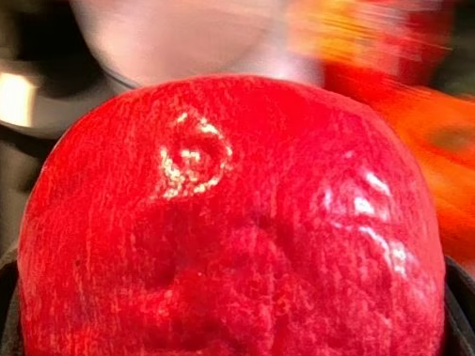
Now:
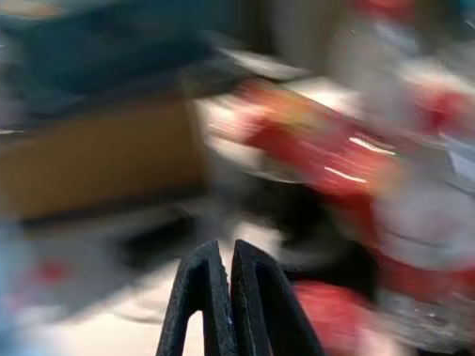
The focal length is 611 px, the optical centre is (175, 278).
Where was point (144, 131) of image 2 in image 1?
out of view
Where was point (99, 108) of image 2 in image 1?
out of view
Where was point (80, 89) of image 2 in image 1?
out of view
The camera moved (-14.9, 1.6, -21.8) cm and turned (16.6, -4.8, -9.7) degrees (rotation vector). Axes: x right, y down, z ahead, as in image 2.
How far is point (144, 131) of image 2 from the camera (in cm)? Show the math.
Match in image 1: out of view, so can't triangulate
Estimated depth ≈ 68.9 cm
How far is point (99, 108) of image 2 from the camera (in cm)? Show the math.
Match in image 1: out of view, so can't triangulate
Estimated depth ≈ 66.7 cm
